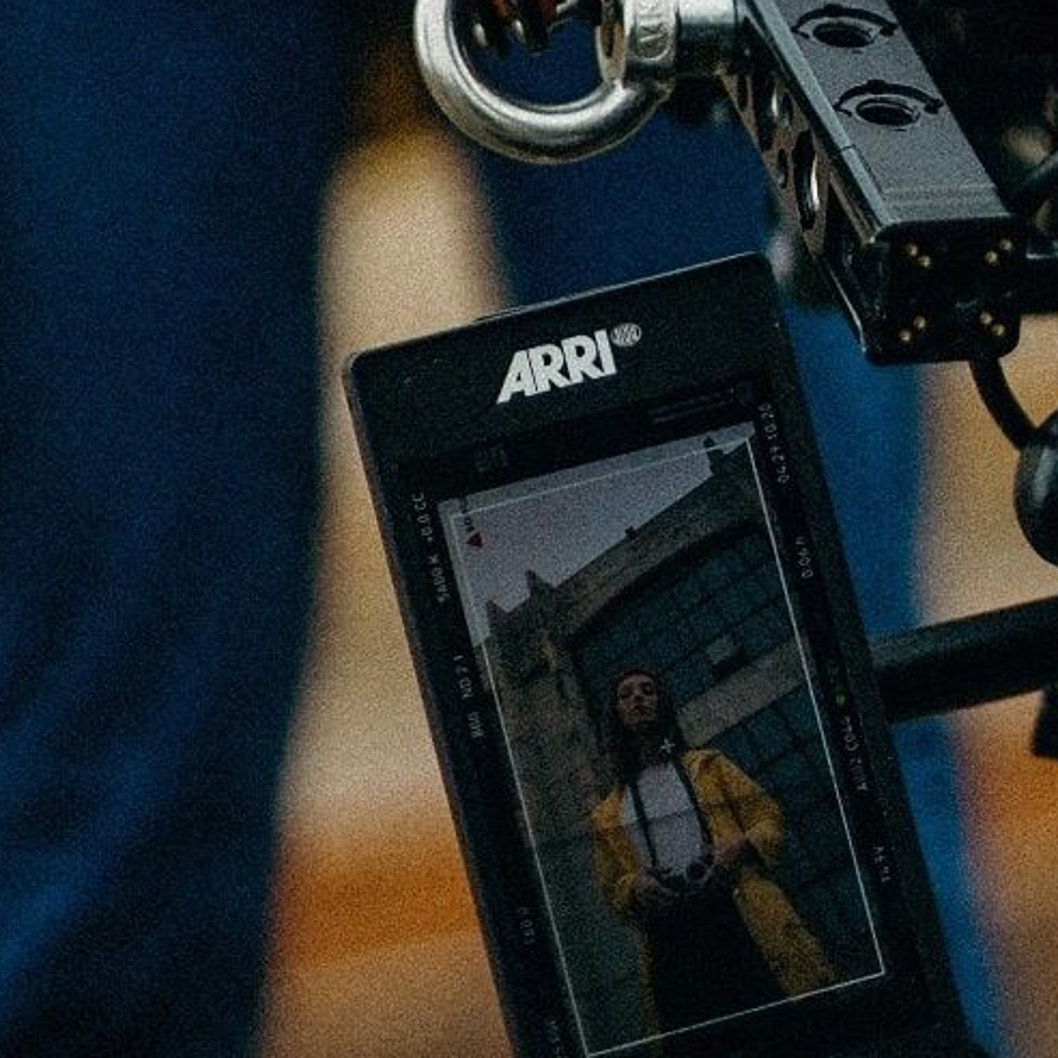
Q: please estimate depth for the metal d-ring at (x=626, y=50)
[A] 78.6 centimeters
[B] 172.5 centimeters
A: [A] 78.6 centimeters
